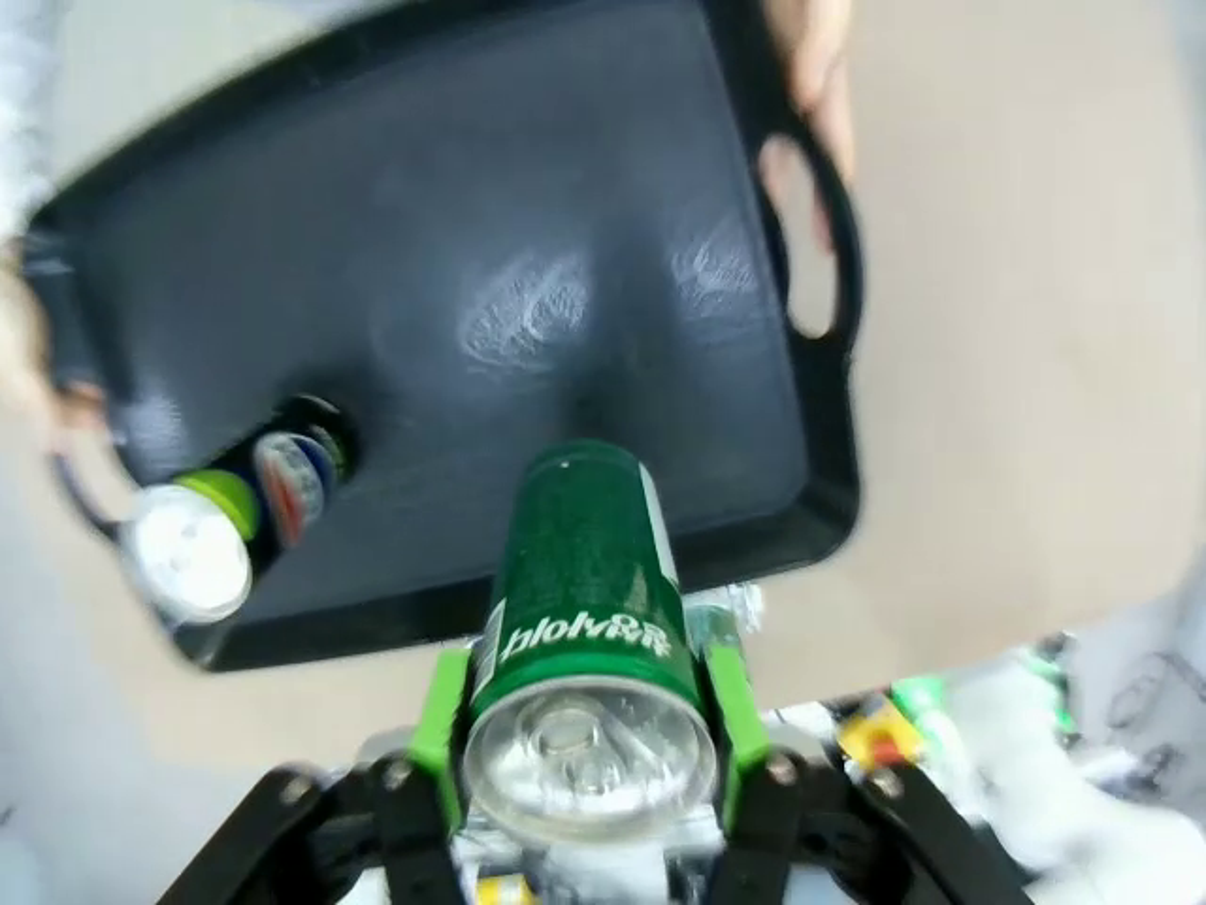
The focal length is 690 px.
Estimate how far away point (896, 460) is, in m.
0.485
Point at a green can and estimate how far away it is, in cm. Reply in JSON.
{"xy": [588, 749], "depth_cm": 11.4}
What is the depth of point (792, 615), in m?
0.536
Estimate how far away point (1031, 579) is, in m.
0.518
